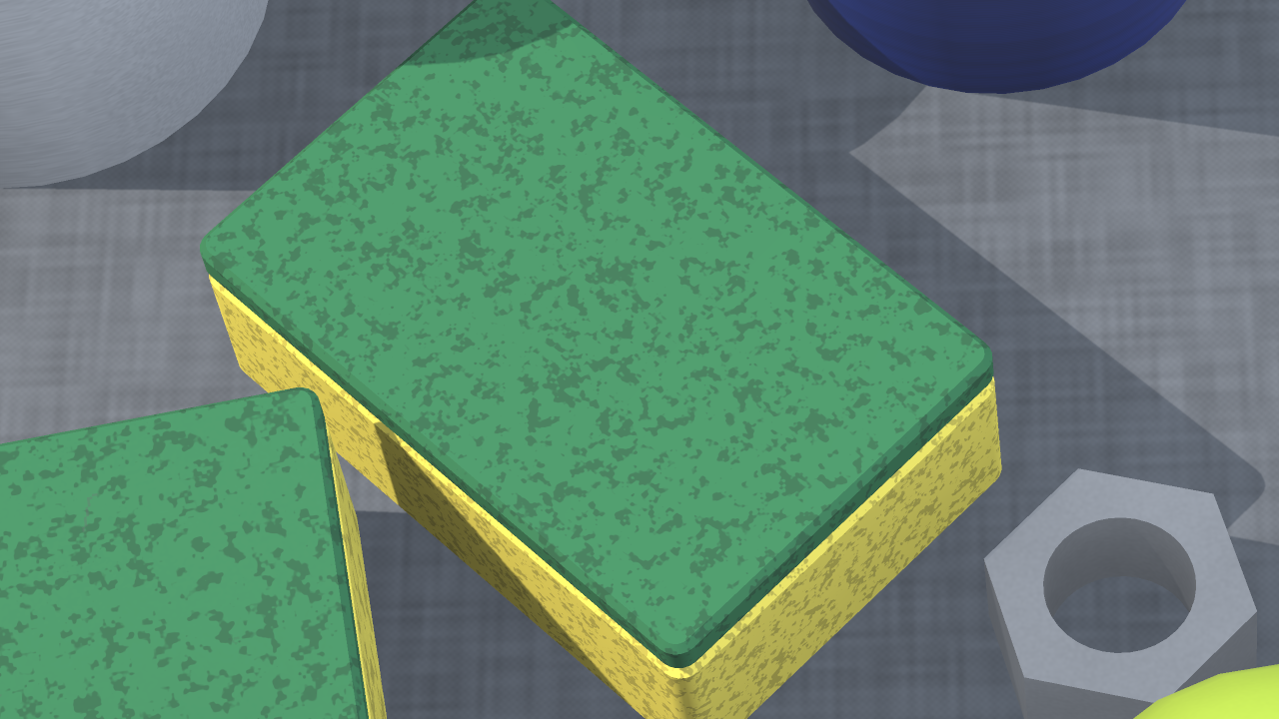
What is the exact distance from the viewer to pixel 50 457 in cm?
66.8

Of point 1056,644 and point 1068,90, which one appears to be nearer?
point 1056,644

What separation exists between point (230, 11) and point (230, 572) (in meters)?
0.108

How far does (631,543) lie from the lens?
25.77 inches

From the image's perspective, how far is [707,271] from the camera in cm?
67.4

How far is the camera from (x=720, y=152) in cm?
68.4

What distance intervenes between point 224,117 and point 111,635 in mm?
110

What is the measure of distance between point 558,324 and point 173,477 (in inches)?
2.19

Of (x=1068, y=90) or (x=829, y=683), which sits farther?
(x=1068, y=90)

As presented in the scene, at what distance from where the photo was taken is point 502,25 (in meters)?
0.698

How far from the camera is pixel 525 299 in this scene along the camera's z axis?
675 mm

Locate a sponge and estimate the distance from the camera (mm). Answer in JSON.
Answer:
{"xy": [609, 359], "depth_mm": 669}

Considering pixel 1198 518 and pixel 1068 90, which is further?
pixel 1068 90

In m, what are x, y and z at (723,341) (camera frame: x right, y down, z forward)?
(0.011, -0.002, 0.669)

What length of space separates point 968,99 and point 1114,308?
0.041 metres

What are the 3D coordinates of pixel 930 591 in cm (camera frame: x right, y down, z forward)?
(4.0, 3.2, 68.4)

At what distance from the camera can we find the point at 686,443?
0.661 metres

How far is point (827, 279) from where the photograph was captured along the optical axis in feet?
2.204
